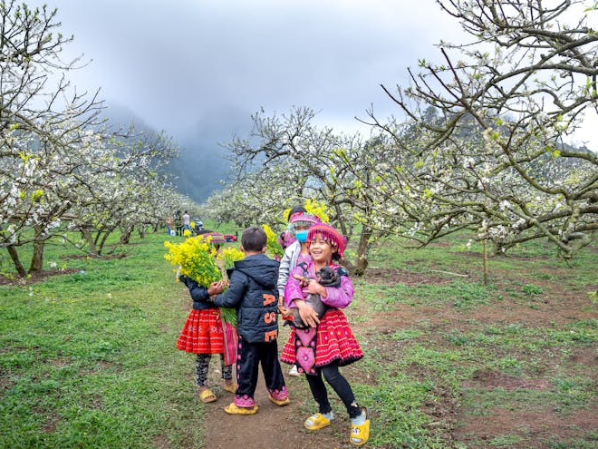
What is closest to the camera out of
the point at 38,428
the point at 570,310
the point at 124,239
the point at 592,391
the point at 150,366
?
the point at 38,428

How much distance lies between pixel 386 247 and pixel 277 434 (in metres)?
16.7

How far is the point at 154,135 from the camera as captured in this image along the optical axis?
14.8m

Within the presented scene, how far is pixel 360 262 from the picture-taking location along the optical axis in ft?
44.6

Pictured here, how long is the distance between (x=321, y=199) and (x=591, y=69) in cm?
878

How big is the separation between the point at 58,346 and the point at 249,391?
11.5 feet

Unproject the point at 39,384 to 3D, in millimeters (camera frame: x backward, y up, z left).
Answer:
(-5115, -1858, 3024)

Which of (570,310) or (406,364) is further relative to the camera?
(570,310)

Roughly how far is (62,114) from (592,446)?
705 cm

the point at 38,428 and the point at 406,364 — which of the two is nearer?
the point at 38,428

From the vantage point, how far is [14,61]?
19.8 ft

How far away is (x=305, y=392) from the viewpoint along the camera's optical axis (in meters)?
5.30

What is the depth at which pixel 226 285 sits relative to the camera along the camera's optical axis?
4.86m

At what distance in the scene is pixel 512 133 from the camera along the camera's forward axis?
2.93 meters

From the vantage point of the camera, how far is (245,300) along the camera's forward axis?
15.1 ft

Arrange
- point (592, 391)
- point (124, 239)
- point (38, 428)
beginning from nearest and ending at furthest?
point (38, 428), point (592, 391), point (124, 239)

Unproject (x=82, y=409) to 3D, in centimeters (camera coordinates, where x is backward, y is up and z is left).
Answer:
(-458, -193, 225)

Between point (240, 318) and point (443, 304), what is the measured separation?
6565 mm

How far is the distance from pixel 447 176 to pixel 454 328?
303cm

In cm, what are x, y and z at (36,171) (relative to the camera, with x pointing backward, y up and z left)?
(-460, 55, 275)

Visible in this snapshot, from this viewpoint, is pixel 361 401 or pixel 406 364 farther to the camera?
pixel 406 364

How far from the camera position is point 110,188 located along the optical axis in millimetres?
16507

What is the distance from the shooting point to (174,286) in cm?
1232
